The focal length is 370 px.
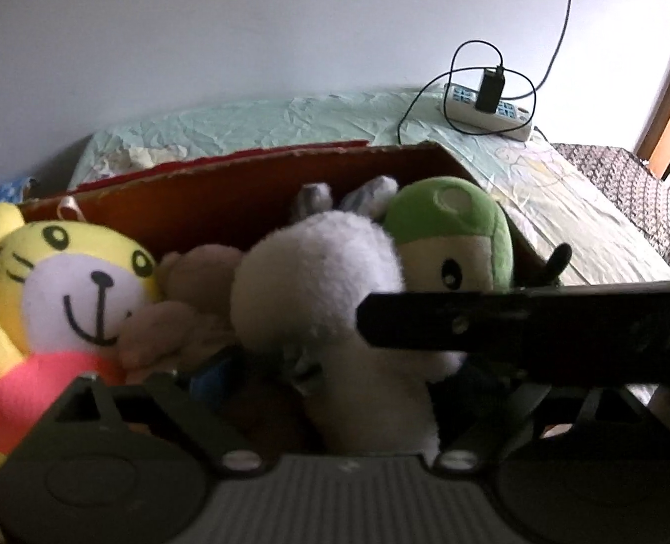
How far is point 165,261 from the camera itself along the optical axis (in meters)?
0.188

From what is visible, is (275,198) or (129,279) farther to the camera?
(275,198)

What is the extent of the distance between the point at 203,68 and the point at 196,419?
54.7 cm

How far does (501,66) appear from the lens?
46.4 cm

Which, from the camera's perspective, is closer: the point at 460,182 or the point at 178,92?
the point at 460,182

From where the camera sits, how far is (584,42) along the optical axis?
1.992ft

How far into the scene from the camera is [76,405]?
7.5cm

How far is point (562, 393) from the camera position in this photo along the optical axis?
0.256 feet

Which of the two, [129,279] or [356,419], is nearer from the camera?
[356,419]

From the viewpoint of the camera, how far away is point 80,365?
12.0cm

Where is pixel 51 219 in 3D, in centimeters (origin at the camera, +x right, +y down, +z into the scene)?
(-16.0, -2.8, 16.1)

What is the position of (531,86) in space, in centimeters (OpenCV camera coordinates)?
(42.1, -40.1, 64.3)

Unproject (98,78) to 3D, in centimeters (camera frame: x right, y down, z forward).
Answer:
(-35.6, -28.3, 40.9)

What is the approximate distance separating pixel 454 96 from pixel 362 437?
1.925 ft

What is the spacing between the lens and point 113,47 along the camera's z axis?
38.7 cm

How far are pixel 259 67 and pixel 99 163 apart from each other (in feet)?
0.915

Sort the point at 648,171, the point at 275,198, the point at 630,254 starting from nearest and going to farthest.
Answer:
1. the point at 275,198
2. the point at 630,254
3. the point at 648,171

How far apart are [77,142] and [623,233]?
839 mm

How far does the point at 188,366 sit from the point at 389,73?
0.604 meters

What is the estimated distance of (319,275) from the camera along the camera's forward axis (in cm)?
11.8

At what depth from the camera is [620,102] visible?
0.790m

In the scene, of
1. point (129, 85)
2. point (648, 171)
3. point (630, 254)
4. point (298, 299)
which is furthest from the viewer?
point (648, 171)

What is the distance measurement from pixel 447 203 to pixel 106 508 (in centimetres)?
16.6
